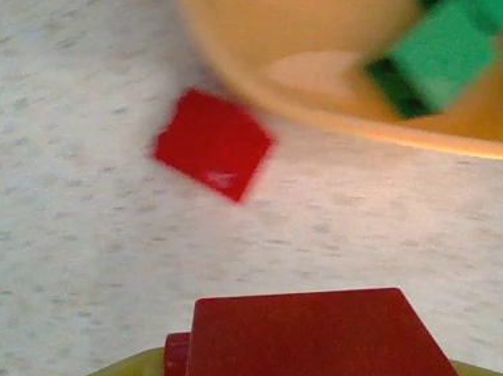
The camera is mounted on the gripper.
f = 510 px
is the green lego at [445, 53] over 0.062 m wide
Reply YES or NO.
NO.
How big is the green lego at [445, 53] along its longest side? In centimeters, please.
4.5 cm.
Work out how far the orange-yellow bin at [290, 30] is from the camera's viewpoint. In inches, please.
8.4 in.
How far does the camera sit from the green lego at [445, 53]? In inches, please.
7.9 in.
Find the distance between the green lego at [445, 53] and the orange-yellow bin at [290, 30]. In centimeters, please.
6.4 cm.
